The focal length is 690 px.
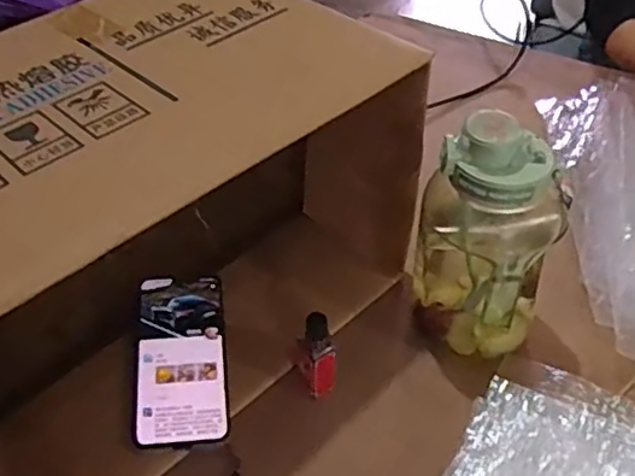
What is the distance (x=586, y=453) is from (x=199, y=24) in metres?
0.439

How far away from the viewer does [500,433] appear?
1.714 ft

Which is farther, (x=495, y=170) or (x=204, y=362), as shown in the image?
(x=204, y=362)

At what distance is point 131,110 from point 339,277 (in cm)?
28.0

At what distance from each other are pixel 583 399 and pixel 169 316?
349mm

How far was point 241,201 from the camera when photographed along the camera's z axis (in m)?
0.670

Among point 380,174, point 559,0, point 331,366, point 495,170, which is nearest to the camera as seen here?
point 495,170

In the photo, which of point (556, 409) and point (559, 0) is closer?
point (556, 409)

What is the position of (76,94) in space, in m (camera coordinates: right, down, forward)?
(-0.169, -0.101, 0.476)

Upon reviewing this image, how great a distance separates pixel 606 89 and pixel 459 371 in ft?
1.583

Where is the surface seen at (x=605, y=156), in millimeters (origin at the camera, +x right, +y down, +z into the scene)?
(326, -94, 797)

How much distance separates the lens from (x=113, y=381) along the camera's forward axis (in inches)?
22.27

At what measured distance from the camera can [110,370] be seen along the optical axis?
1.876ft

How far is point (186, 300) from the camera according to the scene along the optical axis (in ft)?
2.013

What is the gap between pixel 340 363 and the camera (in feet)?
1.956

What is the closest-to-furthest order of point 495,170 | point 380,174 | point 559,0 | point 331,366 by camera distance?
point 495,170, point 331,366, point 380,174, point 559,0

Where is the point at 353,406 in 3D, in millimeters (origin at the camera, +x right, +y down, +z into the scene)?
(29, 140, 584)

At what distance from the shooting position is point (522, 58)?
37.77 inches

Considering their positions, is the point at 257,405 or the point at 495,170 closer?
the point at 495,170

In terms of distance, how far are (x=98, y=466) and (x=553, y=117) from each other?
0.663 metres

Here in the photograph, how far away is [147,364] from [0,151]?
224mm

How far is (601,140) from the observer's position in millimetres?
828

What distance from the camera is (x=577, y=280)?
0.658 meters
